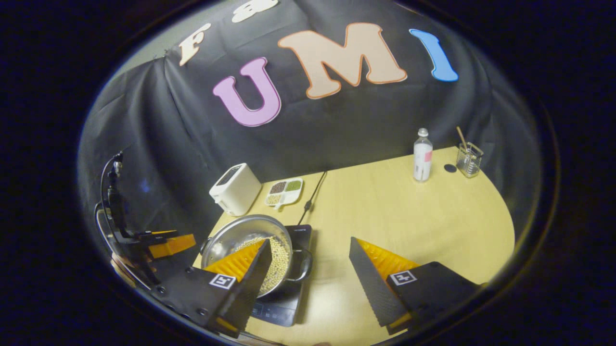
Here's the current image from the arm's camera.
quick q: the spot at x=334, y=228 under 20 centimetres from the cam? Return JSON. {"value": false}
